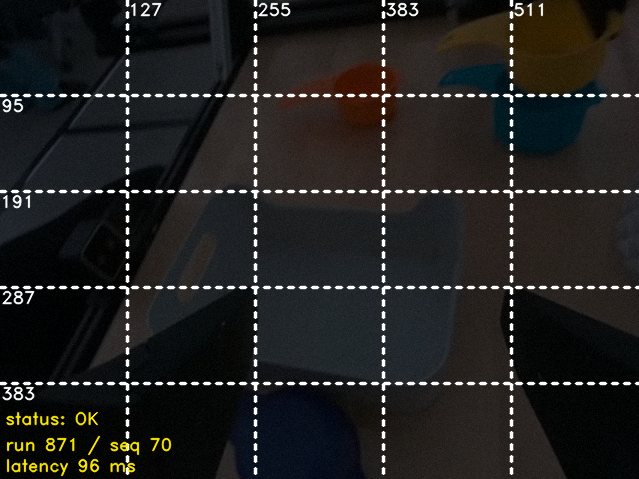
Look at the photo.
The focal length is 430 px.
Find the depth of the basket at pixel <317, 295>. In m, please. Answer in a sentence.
Relative to the camera, the basket at pixel <317, 295> sits at a depth of 0.355 meters.
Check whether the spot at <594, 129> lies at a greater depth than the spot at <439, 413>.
yes
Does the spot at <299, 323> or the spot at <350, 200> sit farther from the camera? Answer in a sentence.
As for the spot at <299, 323> and the spot at <350, 200>, the farther away is the spot at <350, 200>.
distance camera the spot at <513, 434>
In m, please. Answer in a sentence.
The spot at <513, 434> sits 0.260 meters from the camera.
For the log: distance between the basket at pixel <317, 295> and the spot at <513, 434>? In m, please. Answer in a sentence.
The actual distance between the basket at pixel <317, 295> and the spot at <513, 434> is close to 0.172 meters.
